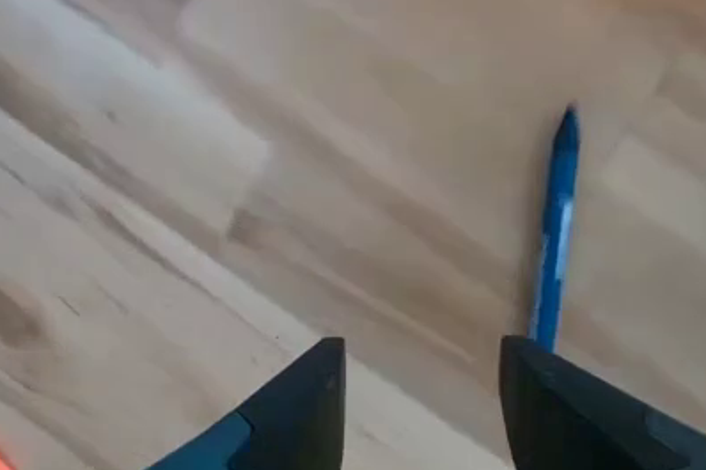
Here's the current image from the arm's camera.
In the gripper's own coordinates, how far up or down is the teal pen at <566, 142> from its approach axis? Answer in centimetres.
Shift 2.9 centimetres up.
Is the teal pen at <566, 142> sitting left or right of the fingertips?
Pretty sure it's right.
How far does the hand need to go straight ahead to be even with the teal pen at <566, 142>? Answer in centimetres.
7.5 centimetres ahead.
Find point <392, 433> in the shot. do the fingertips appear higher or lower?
The fingertips are higher in the shot.
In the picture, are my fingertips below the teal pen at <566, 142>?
Yes.
